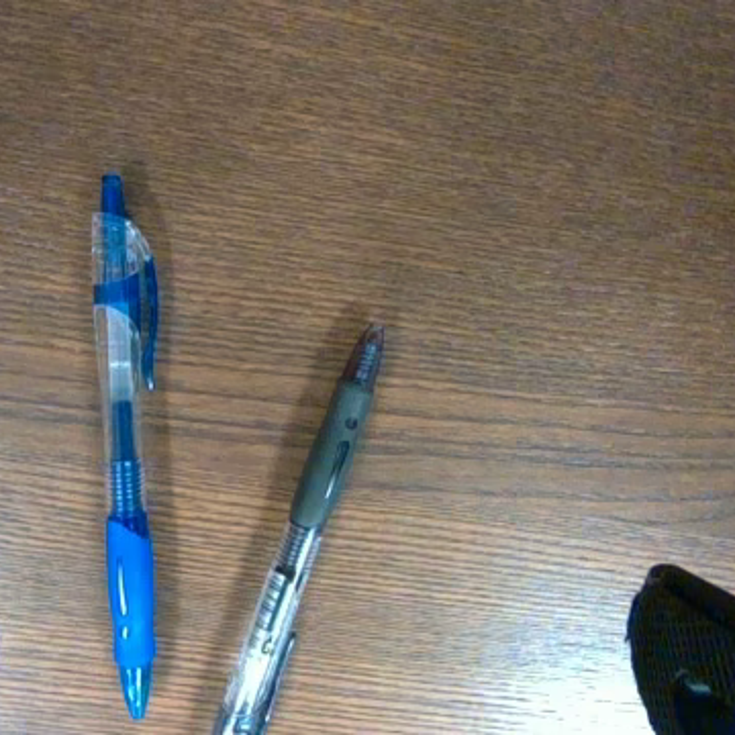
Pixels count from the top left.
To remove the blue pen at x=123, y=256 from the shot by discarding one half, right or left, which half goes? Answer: left
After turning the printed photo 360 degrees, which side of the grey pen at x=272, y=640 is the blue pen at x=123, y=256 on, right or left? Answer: left
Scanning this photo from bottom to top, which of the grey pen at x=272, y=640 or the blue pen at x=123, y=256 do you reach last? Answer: the blue pen
